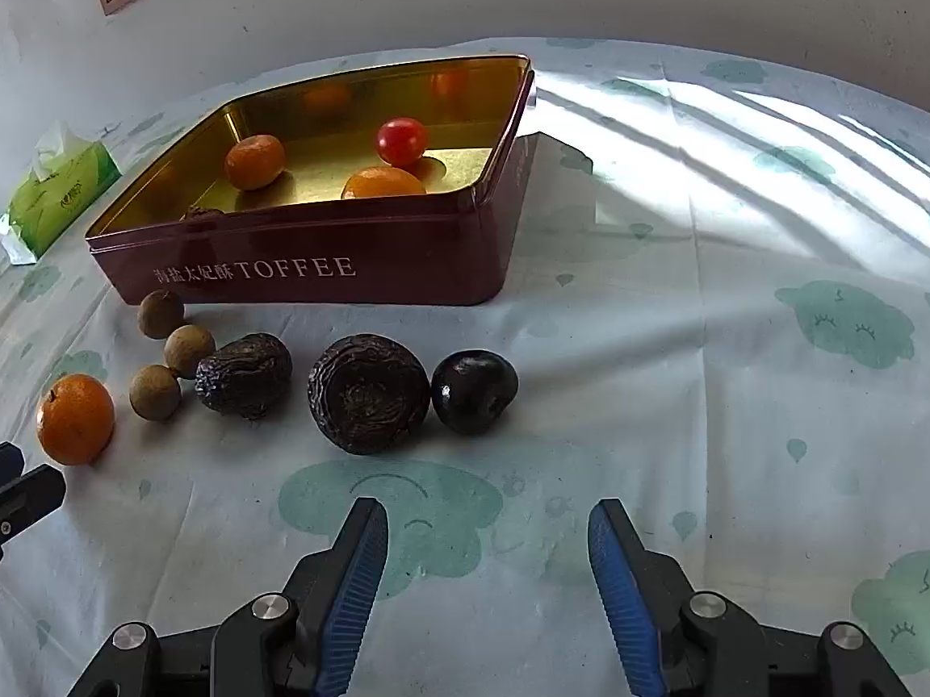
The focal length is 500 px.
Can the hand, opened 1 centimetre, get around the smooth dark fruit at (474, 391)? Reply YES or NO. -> NO
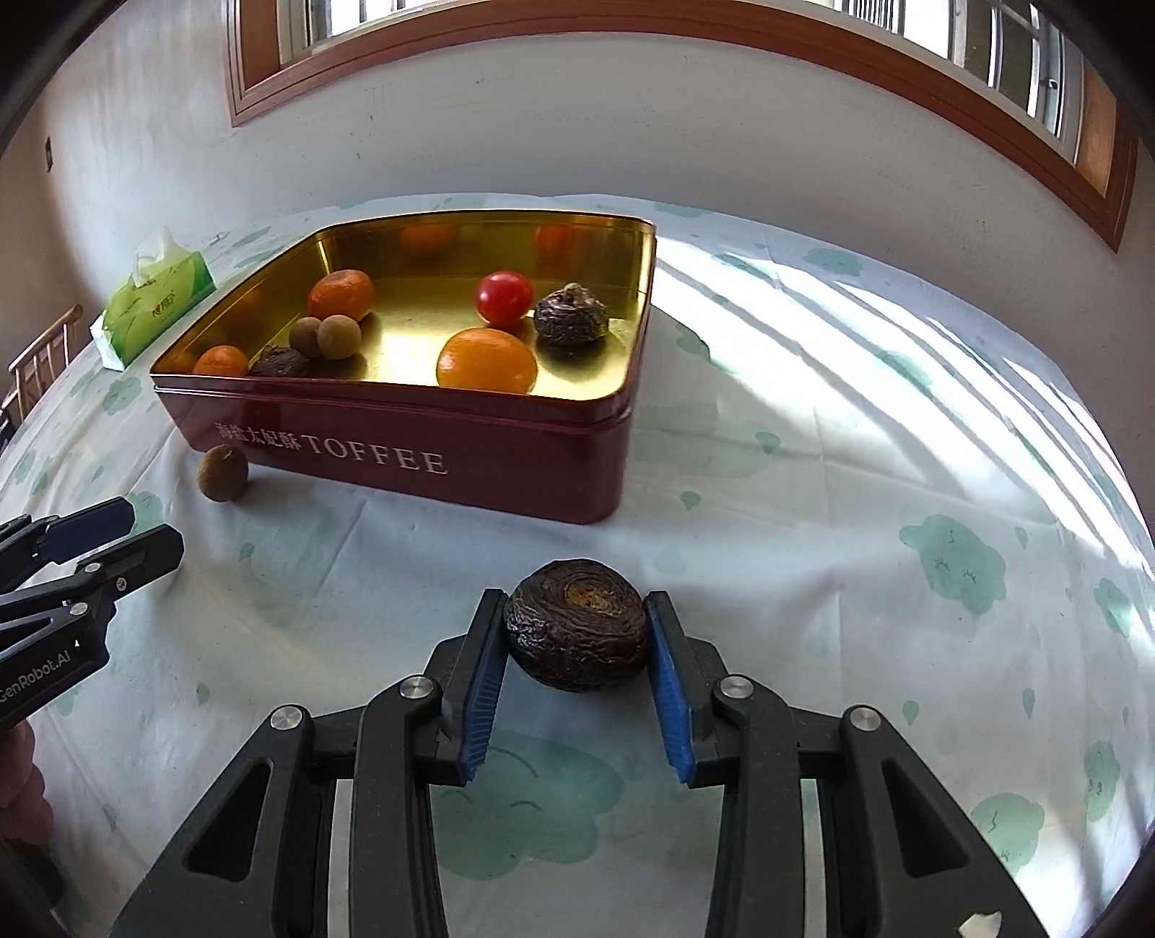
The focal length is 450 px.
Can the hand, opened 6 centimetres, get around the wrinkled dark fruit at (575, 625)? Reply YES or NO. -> YES
